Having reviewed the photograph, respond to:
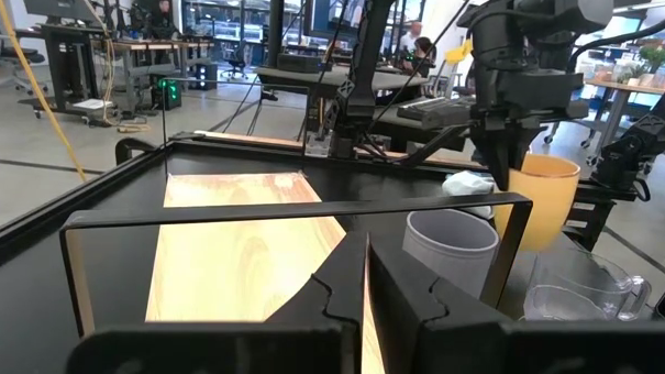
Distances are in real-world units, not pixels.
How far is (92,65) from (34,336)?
442.3 cm

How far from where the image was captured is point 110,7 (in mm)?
3625

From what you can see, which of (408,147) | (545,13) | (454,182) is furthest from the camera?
(408,147)

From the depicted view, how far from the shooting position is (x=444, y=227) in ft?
1.256

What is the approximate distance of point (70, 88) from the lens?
3773 millimetres

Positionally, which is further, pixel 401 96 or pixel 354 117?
pixel 401 96

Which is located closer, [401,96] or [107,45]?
[401,96]

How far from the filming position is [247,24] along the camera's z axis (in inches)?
184.43

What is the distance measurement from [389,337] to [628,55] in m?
4.892

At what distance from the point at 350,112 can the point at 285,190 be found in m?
0.288

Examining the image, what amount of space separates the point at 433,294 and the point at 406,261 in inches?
0.64

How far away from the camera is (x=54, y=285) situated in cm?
34.7

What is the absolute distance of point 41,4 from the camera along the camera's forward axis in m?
3.500

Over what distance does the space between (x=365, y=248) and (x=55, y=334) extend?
13.04 inches

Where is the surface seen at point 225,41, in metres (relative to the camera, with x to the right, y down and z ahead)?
(-1.434, -1.957, 4.768)

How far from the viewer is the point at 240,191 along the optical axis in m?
0.480

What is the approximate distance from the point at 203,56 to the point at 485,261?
5217 mm

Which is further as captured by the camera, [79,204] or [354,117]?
[354,117]

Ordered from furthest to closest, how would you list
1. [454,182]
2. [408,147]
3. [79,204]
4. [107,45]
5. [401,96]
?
[107,45], [401,96], [408,147], [454,182], [79,204]

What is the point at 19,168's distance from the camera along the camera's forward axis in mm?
2602

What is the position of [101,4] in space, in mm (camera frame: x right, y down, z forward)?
(-2351, -1853, 3595)

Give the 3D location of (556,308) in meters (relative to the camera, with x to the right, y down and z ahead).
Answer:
(0.201, 0.109, 0.314)

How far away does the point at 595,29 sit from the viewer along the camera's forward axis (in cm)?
34.1
